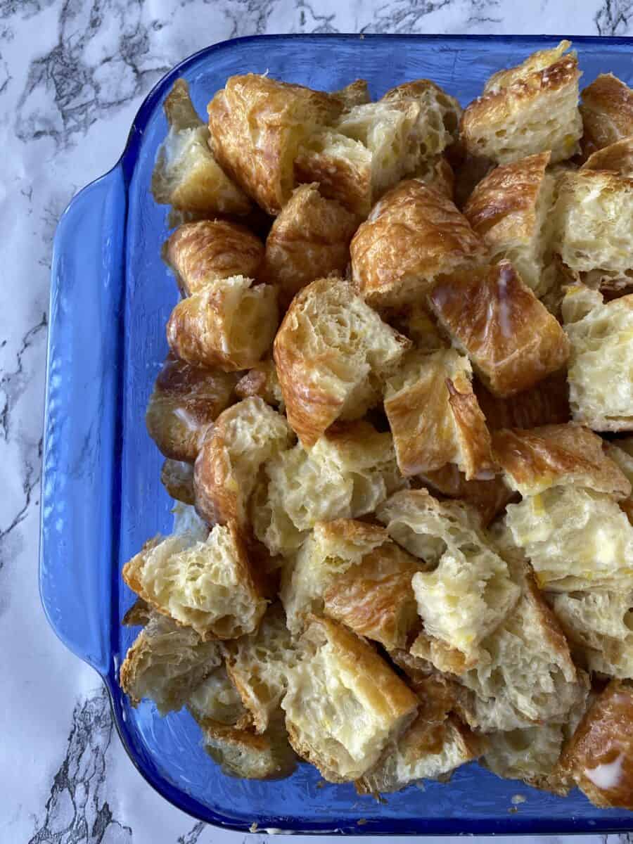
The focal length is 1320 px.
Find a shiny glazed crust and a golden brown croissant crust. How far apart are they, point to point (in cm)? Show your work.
Shiny glazed crust: at (499, 326), depth ~ 35.2 cm
Golden brown croissant crust: at (266, 132), depth ~ 36.9 cm
Difference across the image ~ 8.4 cm
Depth difference = 36.9 - 35.2 = 1.7 cm
Straight-line distance = sqrt(difference across the image**2 + depth difference**2) = sqrt(8.4**2 + 1.7**2) = 8.6 cm
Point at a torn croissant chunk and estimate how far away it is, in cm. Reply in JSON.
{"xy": [333, 357], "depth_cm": 35.1}
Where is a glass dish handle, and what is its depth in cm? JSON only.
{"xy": [81, 418], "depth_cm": 41.9}
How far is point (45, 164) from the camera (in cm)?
50.2
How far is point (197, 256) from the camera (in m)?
0.374
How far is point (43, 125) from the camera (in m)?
0.502
